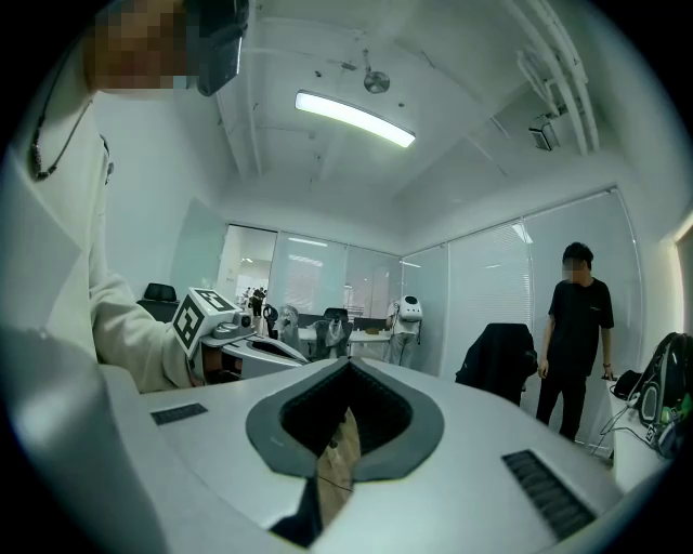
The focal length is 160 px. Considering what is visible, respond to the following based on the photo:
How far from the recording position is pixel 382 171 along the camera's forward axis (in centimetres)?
234.1

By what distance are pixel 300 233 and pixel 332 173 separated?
45.59 inches

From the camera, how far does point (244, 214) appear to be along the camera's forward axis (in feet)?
7.173

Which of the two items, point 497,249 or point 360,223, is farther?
point 360,223

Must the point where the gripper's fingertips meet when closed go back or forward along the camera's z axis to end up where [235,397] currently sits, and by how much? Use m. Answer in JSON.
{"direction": "back", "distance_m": 0.055}

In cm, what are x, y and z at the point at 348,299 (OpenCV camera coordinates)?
(-9.2, 35.4, 272.1)

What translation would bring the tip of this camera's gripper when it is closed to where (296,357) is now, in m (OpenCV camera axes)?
(-0.071, 0.055, 0.095)

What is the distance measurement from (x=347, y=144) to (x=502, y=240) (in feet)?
7.603

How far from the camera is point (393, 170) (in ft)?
7.537

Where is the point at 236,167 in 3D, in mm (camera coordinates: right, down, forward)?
(-1918, -1825, 2014)

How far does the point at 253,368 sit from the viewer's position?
15.9 cm

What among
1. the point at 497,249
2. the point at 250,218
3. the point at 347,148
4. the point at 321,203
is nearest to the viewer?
the point at 497,249

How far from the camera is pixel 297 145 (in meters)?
1.811

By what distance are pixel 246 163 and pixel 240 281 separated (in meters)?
1.796

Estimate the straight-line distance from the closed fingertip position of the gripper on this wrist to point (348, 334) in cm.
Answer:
204.2

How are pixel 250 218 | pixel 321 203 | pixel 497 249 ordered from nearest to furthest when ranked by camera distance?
1. pixel 497 249
2. pixel 250 218
3. pixel 321 203

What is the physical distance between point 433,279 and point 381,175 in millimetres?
1910

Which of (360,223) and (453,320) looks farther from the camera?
(360,223)

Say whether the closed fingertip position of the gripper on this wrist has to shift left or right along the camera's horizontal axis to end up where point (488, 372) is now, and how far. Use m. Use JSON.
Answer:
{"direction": "right", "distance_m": 0.872}

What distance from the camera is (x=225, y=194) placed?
204.2 cm

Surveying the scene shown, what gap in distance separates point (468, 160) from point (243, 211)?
3.455 m

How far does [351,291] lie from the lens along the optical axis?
9.008 feet

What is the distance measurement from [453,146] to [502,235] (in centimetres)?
142.4

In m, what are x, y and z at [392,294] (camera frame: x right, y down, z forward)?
(0.735, 0.314, 3.012)

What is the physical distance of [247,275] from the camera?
2.287 metres

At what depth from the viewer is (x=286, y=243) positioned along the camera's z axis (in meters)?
2.432

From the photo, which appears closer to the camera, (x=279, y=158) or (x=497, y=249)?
(x=497, y=249)
